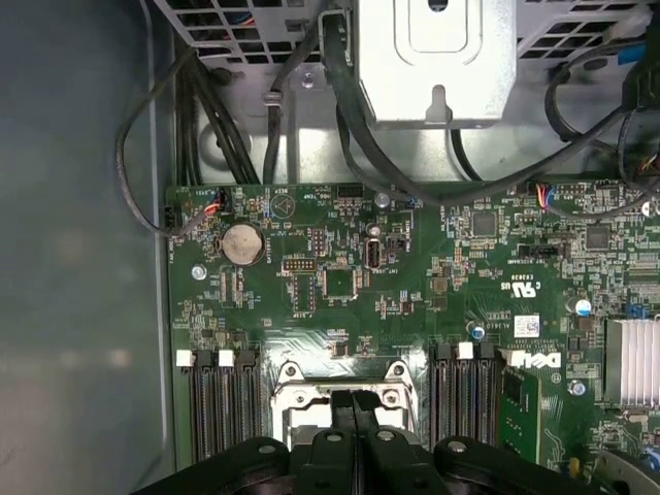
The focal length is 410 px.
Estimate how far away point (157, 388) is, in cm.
20.3
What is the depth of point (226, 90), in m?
0.222
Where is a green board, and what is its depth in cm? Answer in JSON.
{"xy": [344, 286], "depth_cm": 21.1}
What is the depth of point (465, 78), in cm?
12.4
